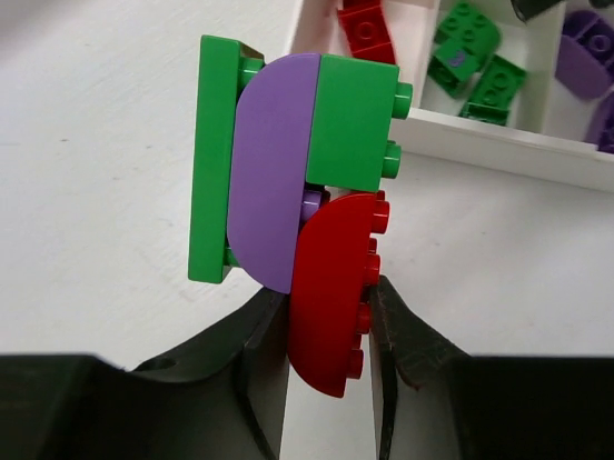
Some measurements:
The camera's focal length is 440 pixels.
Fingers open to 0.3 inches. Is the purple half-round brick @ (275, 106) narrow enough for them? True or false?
False
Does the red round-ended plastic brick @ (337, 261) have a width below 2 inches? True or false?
True
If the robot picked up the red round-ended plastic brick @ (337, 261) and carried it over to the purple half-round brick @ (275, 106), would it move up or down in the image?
Up
